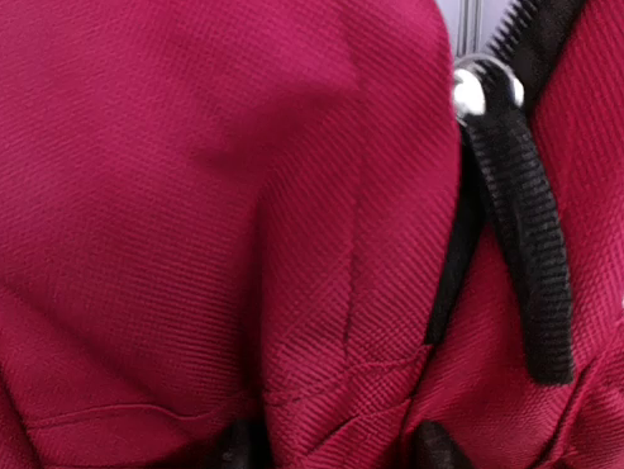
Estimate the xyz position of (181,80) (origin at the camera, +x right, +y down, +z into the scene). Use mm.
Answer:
(-20, -23, 63)

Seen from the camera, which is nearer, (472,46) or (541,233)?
(541,233)

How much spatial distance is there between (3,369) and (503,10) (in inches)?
34.32

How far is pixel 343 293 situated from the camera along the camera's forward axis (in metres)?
0.072

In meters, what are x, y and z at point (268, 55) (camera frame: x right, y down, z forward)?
(-0.007, -0.027, 0.063)

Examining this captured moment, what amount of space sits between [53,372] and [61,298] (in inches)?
0.69

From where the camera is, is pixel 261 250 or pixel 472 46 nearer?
pixel 261 250

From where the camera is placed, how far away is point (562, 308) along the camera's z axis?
6.5 centimetres

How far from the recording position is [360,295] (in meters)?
0.073

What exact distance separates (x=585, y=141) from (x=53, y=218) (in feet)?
0.279

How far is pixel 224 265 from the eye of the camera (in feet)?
0.244

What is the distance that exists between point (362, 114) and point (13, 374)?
7.9 centimetres

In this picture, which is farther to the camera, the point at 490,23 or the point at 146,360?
the point at 490,23

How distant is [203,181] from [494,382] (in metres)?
0.064

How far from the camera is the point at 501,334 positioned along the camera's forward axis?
7.5 centimetres

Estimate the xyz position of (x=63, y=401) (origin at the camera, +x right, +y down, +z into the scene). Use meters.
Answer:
(-0.049, 0.033, 0.074)

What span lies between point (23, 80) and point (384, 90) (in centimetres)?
5.6

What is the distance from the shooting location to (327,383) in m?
0.074

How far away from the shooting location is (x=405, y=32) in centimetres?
6.2

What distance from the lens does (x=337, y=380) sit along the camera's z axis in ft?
0.244

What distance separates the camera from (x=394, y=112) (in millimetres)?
65
